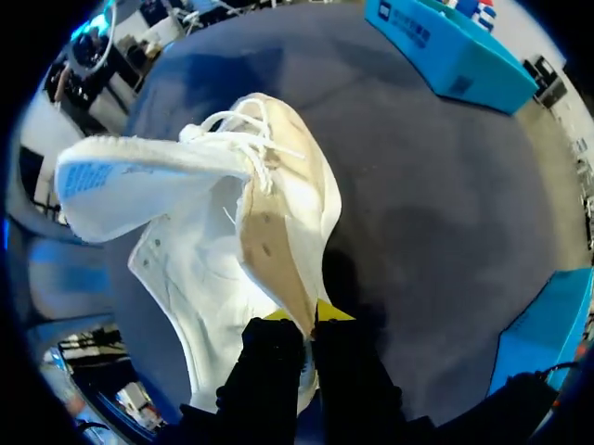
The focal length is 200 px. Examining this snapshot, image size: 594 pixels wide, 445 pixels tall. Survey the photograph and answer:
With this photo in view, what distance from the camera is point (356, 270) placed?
0.191 metres

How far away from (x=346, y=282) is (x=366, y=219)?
0.223 feet

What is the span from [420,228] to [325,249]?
11.0cm

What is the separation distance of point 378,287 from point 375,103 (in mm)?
239

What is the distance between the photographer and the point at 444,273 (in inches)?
7.22

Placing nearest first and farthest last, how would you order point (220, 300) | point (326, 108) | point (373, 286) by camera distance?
point (220, 300) < point (373, 286) < point (326, 108)

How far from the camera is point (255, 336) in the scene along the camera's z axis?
80 mm

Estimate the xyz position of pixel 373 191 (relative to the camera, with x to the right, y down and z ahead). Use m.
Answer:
(0.069, -0.040, 0.202)

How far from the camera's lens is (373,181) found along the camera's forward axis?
204 mm

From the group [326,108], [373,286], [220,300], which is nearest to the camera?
[220,300]

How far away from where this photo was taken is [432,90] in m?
0.222

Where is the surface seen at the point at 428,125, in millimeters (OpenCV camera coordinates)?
(169, -146, 213)

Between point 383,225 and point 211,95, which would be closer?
point 383,225

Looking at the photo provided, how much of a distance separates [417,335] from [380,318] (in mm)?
56

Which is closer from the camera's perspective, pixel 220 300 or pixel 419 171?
pixel 220 300

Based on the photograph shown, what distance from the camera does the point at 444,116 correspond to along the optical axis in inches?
8.47

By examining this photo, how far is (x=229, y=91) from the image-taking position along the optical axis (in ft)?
0.784

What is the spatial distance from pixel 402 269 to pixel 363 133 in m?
0.166

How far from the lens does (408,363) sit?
16.9cm

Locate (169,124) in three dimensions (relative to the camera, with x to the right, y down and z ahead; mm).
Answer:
(-244, -180, 238)

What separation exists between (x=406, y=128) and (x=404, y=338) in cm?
26.1

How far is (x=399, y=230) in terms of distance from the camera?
194 millimetres

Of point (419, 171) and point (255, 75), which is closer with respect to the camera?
point (419, 171)
